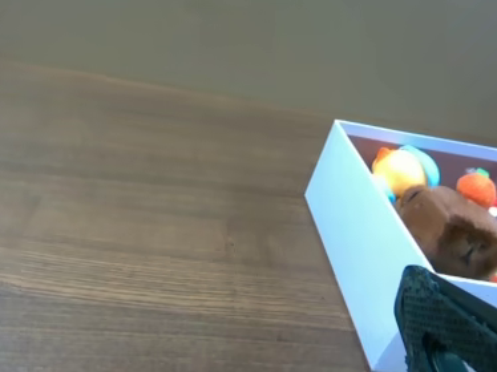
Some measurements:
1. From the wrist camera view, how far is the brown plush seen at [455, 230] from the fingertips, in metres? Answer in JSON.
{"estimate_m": 0.241}
